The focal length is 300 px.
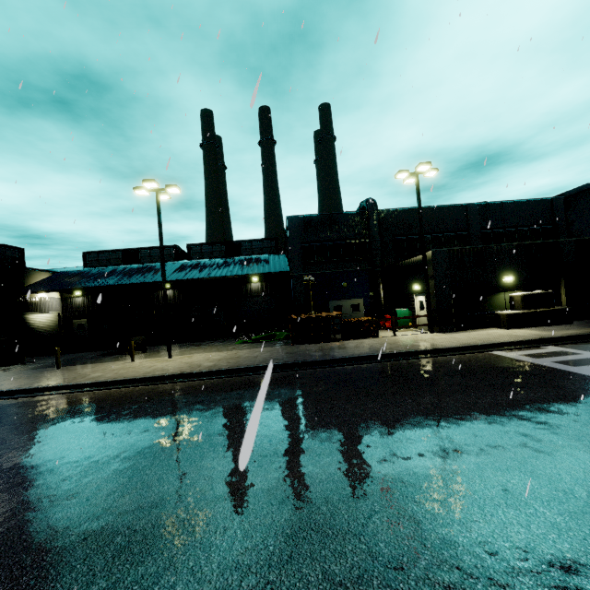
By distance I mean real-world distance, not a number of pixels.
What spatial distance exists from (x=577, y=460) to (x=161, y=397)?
1051 centimetres

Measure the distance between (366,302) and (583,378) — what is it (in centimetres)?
1745

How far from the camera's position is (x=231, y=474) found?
5055 mm

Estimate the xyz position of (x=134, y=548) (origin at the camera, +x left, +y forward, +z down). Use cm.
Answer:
(198, 363, 311)

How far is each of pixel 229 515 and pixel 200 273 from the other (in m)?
25.3

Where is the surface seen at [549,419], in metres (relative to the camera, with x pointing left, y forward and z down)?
(-5.21, 6.04, 2.56)

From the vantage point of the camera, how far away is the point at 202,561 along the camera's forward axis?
335 cm

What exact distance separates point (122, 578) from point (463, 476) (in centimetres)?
462

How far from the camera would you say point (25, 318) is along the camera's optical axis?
1061 inches

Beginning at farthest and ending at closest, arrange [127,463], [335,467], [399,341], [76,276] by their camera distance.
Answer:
[76,276] → [399,341] → [127,463] → [335,467]

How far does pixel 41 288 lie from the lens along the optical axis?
1029 inches

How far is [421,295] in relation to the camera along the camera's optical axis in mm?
19812

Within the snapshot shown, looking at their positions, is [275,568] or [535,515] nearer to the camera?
[275,568]

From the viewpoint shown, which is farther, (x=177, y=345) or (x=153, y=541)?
(x=177, y=345)

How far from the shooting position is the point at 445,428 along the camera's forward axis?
19.9 feet

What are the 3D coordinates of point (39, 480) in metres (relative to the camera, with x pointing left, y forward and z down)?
(4.67, 5.38, 3.39)

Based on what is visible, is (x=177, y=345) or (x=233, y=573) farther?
(x=177, y=345)

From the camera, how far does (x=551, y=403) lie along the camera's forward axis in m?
6.84

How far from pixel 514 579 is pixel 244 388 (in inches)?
331

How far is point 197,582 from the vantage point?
310 cm

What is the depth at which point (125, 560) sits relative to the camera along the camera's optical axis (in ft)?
11.4

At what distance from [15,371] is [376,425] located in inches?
881

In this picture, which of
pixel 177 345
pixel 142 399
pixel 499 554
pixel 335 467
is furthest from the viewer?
pixel 177 345
